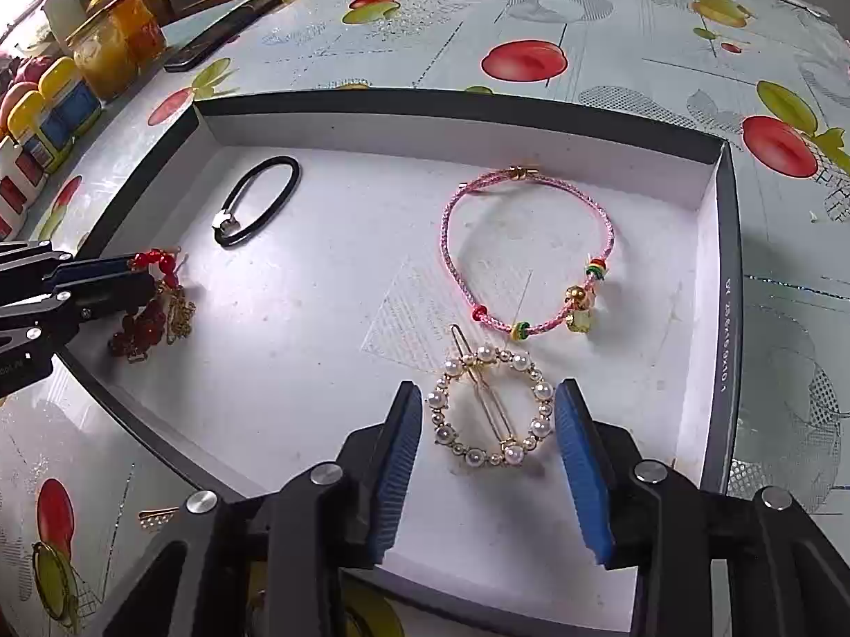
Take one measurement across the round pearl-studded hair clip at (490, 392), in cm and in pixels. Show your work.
Physical span ≈ 3.9 cm
Edges: (490, 346), (490, 465)
Span in the image = 465 - 346 = 119 px
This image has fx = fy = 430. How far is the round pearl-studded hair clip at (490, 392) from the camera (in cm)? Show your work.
Distance from the camera = focal length × physical span / span in the image = 430 × 3.9 / 119 = 14.1 cm
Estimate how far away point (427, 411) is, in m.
0.14
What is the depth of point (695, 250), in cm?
16.1
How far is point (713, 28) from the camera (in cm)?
27.0
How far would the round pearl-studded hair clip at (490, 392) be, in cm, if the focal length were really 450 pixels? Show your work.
Distance from the camera = focal length × physical span / span in the image = 450 × 3.9 / 119 = 14.7 cm
